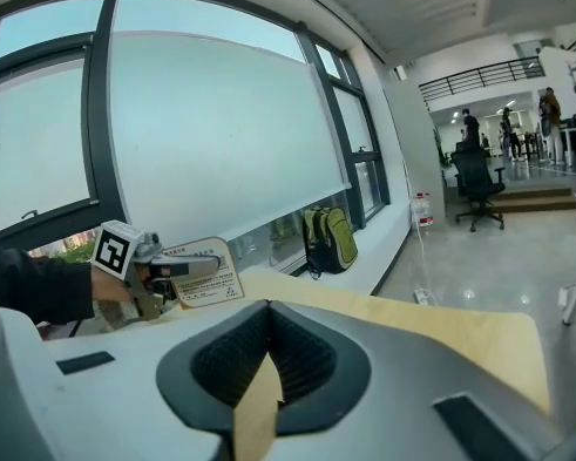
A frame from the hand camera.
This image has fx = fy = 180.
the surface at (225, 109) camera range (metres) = 0.81
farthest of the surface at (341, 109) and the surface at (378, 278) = surface at (341, 109)
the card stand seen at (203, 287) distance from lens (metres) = 0.26
